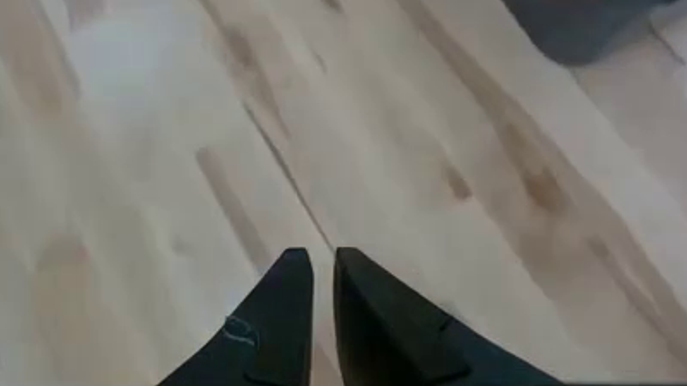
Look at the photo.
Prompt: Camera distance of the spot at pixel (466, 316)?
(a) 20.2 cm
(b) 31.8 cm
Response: b

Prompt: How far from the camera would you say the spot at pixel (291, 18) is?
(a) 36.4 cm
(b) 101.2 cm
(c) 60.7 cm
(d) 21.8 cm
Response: a

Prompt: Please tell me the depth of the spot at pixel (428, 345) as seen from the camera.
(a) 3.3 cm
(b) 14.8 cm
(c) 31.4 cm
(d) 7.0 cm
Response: d

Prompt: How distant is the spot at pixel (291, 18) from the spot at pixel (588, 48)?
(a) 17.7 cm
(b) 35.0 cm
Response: a

